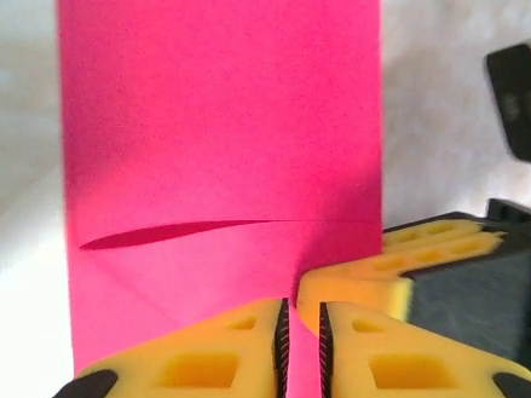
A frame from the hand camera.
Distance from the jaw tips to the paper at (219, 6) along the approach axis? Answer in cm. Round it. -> Estimated 7 centimetres.
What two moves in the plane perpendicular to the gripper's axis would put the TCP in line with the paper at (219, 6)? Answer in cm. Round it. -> Shift 3 centimetres to the left and 5 centimetres up.
